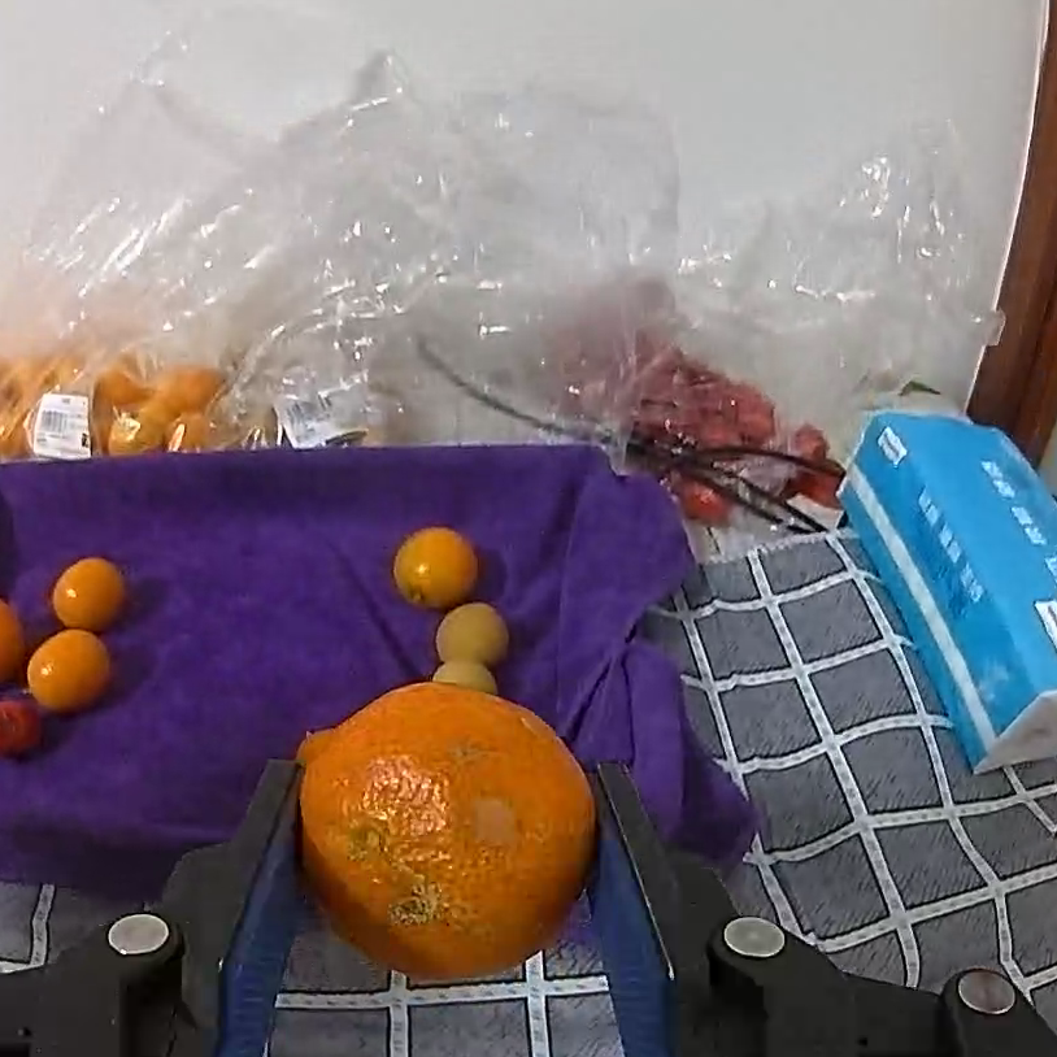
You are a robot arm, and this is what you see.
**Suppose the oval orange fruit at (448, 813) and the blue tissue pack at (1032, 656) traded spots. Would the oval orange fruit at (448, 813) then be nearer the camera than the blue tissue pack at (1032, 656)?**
No.

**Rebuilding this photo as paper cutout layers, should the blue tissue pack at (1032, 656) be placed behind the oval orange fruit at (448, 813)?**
Yes.

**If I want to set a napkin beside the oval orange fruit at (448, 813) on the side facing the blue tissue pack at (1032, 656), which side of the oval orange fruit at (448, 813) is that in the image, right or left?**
Right.

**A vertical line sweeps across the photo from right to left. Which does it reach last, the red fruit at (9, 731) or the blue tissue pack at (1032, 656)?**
The red fruit.

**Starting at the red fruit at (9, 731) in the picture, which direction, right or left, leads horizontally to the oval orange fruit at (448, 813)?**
Right.

